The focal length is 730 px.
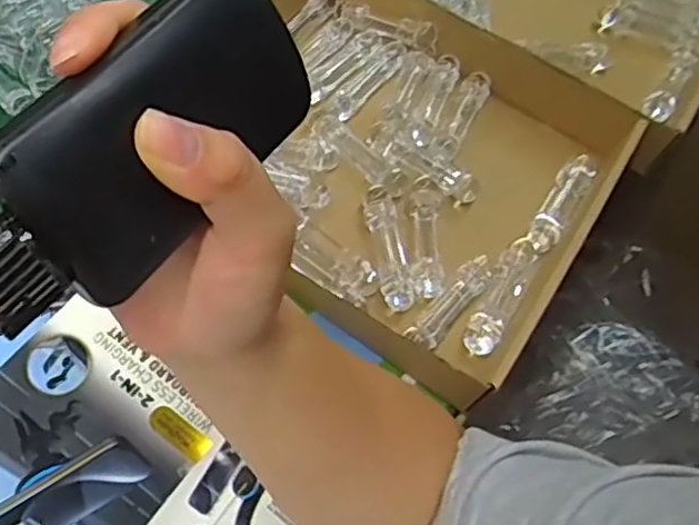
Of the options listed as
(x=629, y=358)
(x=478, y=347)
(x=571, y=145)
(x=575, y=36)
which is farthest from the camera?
(x=629, y=358)

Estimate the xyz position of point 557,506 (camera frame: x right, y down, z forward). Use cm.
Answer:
(8.6, 10.2, 33.7)

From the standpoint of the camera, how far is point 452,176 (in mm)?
576

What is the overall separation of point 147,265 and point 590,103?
476 mm

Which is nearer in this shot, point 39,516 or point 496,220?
point 39,516

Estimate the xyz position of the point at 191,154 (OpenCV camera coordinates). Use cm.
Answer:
(-3.9, -2.7, 17.6)

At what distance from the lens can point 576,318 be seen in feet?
3.074

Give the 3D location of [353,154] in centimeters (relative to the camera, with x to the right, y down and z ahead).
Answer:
(0.2, -8.6, 57.4)

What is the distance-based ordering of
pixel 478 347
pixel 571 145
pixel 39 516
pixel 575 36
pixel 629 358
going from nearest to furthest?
pixel 39 516 → pixel 478 347 → pixel 571 145 → pixel 575 36 → pixel 629 358

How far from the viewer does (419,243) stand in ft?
1.838

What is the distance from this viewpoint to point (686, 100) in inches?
24.54

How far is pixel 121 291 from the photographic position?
189mm

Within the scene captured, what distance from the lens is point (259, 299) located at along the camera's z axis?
21.7 cm

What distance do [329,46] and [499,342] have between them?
0.287 m

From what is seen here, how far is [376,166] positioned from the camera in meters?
0.569

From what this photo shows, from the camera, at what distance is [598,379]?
2.914 feet

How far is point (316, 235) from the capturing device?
520mm

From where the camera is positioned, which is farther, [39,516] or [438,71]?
[438,71]

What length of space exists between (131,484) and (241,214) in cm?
31.1

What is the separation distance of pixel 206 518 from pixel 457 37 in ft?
1.375

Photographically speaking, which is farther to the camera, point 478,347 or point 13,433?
point 478,347

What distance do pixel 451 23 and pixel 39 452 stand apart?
45.2 cm

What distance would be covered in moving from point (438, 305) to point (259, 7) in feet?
1.148
